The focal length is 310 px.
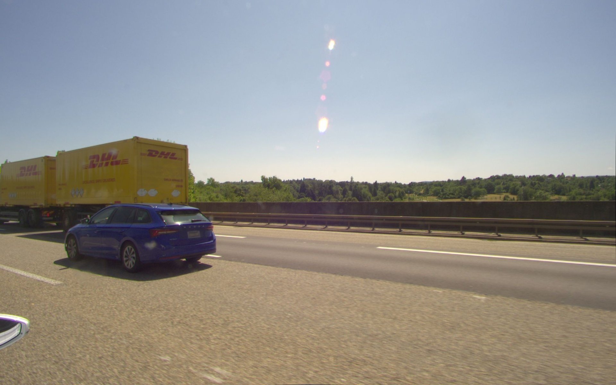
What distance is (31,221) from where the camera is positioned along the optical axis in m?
18.9

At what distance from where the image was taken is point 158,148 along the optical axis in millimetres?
13416

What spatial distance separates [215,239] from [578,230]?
12.6 m

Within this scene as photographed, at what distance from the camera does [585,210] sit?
12.1 meters

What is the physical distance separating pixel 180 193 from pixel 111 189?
9.18 ft

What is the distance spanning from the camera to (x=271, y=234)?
14.7 m

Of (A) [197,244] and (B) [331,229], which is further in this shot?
(B) [331,229]

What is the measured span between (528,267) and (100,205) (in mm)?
17448

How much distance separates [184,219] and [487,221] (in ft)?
38.3

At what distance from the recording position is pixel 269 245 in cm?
1080

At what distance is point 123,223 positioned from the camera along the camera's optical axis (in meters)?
7.03

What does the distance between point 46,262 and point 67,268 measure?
1423 millimetres

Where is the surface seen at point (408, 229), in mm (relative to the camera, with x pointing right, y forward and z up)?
(4867, 15290, -1445)

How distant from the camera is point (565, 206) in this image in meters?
12.4

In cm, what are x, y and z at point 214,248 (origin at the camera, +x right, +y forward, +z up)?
(-206, 696, -106)

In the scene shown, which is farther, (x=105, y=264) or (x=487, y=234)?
(x=487, y=234)

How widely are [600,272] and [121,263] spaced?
1093 centimetres

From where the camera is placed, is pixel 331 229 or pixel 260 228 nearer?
pixel 331 229

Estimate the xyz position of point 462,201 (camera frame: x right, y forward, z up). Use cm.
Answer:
(708, 1442, -16)

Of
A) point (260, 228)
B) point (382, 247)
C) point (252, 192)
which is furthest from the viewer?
point (252, 192)

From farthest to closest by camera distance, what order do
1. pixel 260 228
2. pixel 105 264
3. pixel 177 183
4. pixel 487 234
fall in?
pixel 260 228 → pixel 177 183 → pixel 487 234 → pixel 105 264

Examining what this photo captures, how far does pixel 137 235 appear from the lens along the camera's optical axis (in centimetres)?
661

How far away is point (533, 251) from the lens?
9.68 metres
